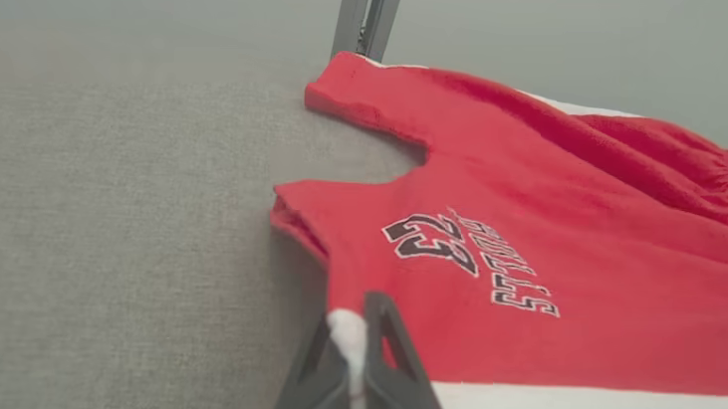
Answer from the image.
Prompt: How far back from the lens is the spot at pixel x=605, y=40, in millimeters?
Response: 698 mm.

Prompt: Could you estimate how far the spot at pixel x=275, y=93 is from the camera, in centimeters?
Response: 33.0 cm.

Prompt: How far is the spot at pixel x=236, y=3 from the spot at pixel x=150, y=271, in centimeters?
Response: 50.8 cm.

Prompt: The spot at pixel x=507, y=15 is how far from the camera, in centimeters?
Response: 66.6 cm.

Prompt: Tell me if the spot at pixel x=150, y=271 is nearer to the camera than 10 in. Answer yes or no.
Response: Yes.

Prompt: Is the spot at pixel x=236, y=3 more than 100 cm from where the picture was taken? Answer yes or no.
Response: No.

